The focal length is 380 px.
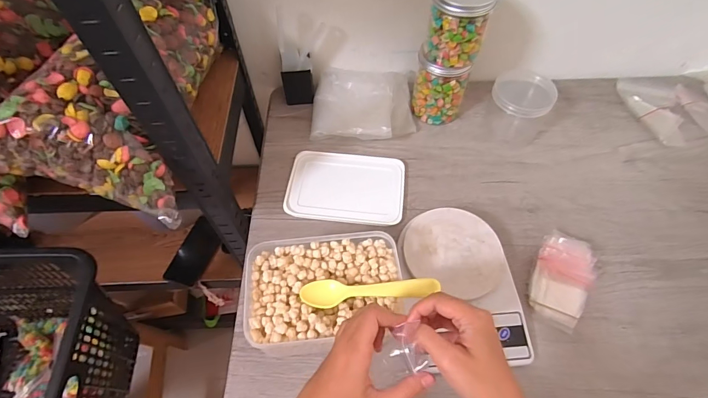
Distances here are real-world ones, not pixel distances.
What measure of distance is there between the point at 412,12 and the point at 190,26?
0.370 m

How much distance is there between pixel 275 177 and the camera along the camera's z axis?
637 millimetres

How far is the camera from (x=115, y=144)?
415 mm

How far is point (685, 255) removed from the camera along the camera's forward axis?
55.7 cm

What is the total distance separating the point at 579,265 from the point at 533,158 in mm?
216

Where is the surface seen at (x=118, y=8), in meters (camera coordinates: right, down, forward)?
(-0.196, -0.159, 0.305)

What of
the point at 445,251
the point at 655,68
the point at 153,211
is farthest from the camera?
the point at 655,68

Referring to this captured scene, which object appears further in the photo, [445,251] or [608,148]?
[608,148]

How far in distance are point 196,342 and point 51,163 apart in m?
0.968

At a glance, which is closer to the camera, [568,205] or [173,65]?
[173,65]

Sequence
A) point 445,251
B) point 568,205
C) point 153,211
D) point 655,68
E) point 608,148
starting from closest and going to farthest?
point 153,211 → point 445,251 → point 568,205 → point 608,148 → point 655,68

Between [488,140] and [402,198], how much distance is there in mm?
205

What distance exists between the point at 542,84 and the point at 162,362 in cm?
118.6

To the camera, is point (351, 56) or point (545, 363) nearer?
point (545, 363)

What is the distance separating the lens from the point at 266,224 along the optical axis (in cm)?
59.2

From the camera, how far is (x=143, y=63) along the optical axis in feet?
1.121

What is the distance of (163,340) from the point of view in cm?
112.9

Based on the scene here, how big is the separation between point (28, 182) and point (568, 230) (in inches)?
30.58

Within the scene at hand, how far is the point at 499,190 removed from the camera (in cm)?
62.0

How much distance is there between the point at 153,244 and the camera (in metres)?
0.895

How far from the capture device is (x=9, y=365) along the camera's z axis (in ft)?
2.458

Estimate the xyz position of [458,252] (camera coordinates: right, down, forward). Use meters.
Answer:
(0.143, 0.073, 0.522)

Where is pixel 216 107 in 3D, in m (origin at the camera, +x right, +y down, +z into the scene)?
(-0.225, -0.149, 0.606)
